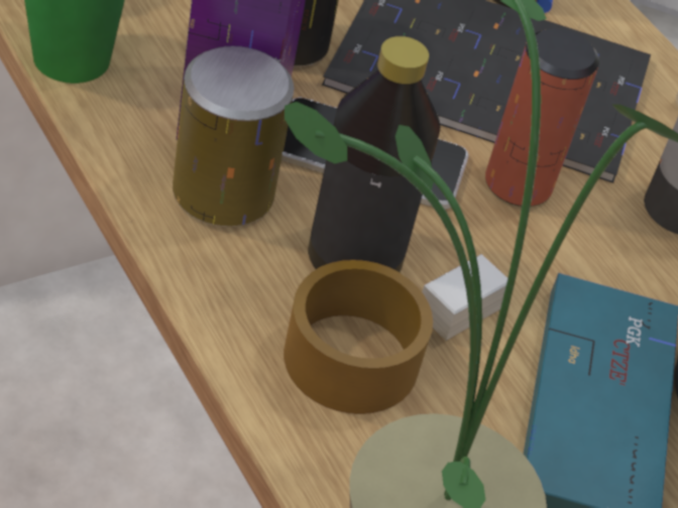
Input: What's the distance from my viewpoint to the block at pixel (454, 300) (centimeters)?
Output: 102.1 centimeters from the camera.
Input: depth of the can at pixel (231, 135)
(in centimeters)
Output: 100.7 centimeters or so.
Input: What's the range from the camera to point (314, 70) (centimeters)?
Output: Roughly 121.0 centimeters.
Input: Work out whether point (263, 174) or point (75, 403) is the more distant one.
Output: Point (75, 403), it's more distant.
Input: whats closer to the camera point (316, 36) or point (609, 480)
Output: It's point (609, 480).
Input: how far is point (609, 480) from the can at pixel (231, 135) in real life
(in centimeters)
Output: I'd say 33.2 centimeters.
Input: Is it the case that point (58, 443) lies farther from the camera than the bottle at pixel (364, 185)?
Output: yes
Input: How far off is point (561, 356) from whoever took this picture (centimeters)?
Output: Around 101.3 centimeters.
